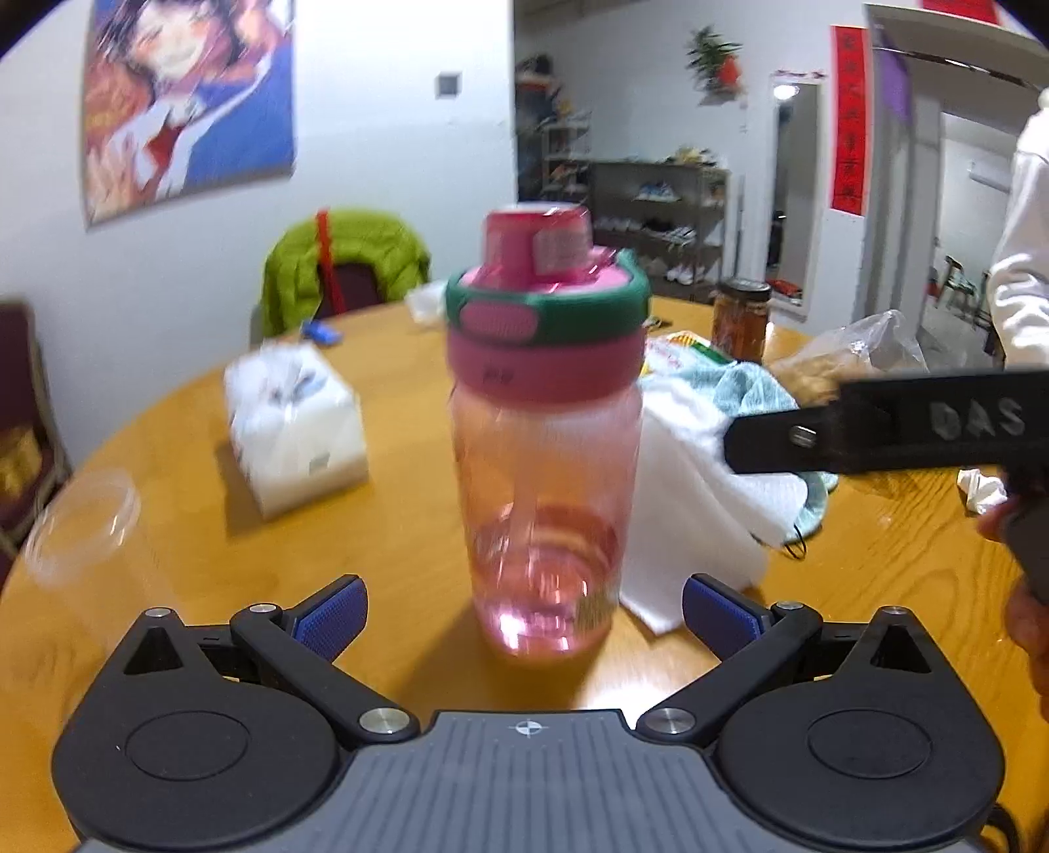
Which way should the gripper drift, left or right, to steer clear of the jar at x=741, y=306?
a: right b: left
b
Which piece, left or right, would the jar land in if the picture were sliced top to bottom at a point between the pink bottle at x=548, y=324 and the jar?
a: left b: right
b
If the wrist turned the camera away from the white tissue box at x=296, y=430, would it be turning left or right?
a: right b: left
a
